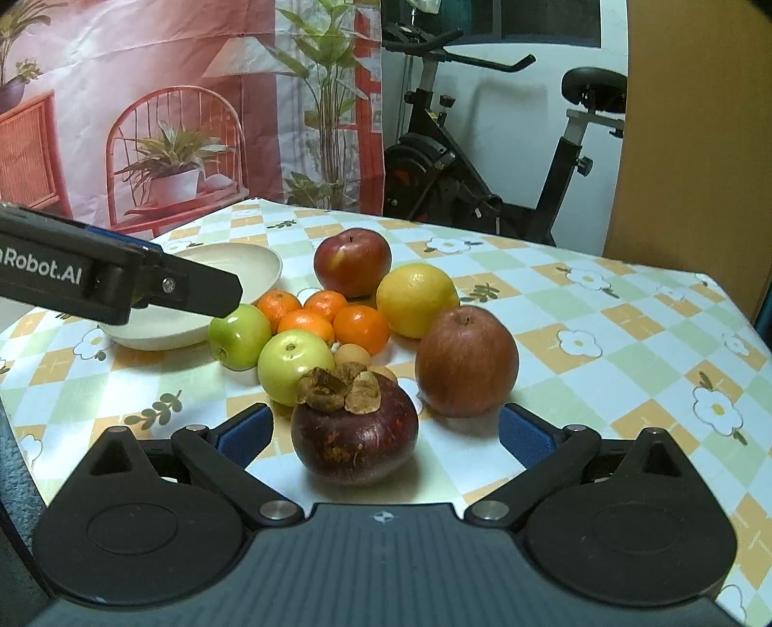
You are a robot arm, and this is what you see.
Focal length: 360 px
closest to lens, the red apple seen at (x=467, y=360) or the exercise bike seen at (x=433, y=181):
red apple
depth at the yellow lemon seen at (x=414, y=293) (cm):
25.1
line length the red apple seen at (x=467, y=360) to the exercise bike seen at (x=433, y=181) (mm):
1112
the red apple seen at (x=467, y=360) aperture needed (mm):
59
